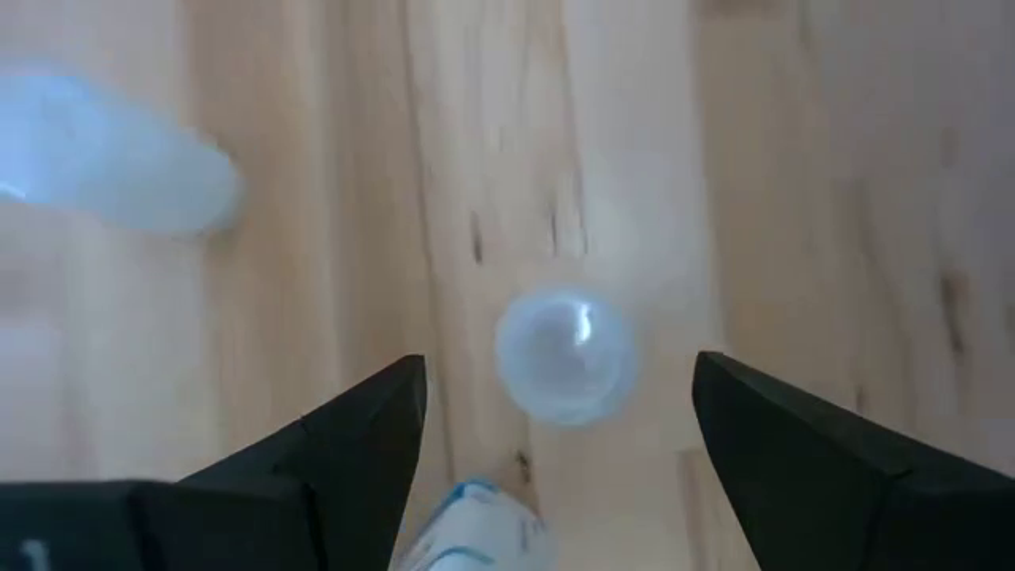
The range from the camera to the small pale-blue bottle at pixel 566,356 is 17.3 cm.
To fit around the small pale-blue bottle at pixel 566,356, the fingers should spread 4.8 cm.
